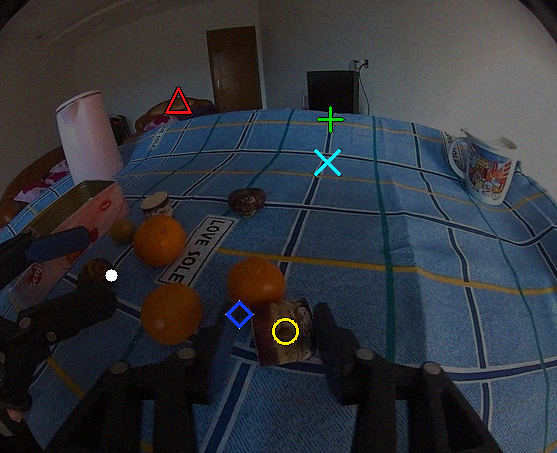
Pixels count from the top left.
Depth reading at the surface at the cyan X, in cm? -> 33.9 cm
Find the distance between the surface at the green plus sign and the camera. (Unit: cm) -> 39.3 cm
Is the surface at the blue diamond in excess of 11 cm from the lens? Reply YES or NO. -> YES
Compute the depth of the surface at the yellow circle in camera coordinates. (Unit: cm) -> 10.0 cm
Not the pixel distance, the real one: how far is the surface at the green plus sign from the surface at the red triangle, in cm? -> 383.9 cm
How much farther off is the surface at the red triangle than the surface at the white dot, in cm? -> 306.3 cm
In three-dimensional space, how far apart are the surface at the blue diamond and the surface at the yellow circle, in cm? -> 5.1 cm
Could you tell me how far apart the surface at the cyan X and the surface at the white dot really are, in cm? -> 31.3 cm
